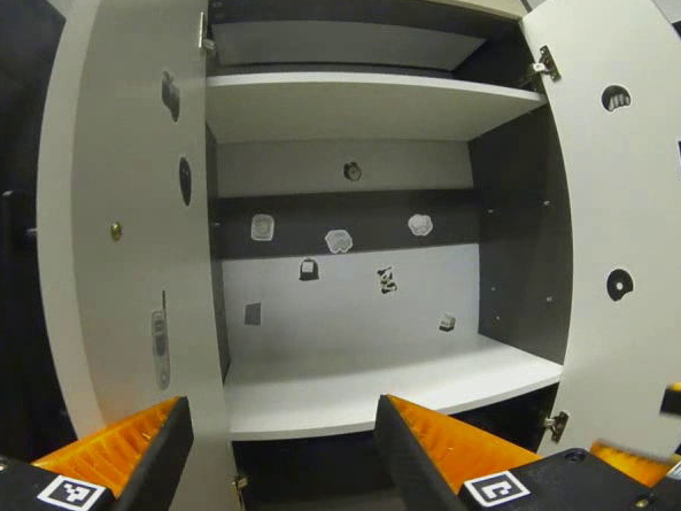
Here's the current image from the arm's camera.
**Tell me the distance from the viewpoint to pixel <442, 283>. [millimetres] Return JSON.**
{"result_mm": 706}

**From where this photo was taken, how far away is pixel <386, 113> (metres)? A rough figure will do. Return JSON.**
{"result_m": 0.53}

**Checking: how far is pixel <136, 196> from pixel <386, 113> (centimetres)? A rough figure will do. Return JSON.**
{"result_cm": 47}

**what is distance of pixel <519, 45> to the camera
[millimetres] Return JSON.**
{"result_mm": 467}

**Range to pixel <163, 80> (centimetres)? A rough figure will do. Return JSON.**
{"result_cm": 20}

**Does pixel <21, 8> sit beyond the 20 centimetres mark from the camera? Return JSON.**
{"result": true}

